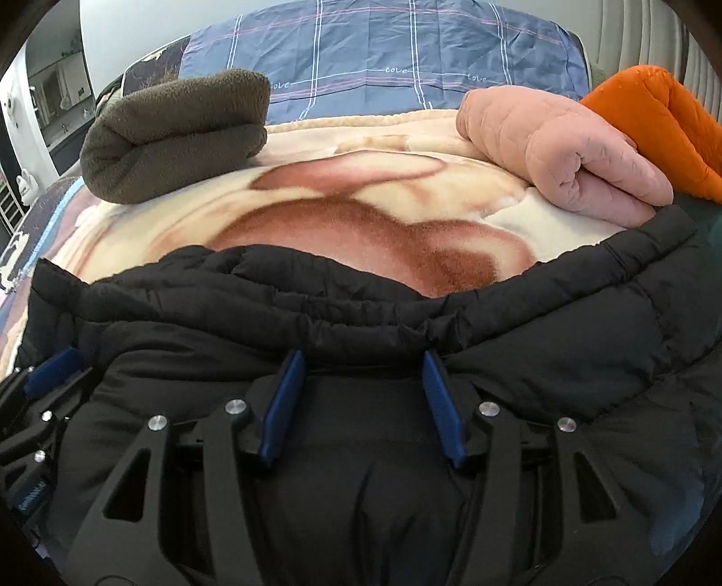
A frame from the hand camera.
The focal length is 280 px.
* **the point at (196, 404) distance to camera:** 8.6 centimetres
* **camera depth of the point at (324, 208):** 20.1 centimetres
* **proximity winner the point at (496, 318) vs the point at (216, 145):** the point at (496, 318)
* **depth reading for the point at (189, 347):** 10.0 centimetres
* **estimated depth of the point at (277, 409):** 7.8 centimetres
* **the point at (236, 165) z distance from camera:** 29.9 centimetres
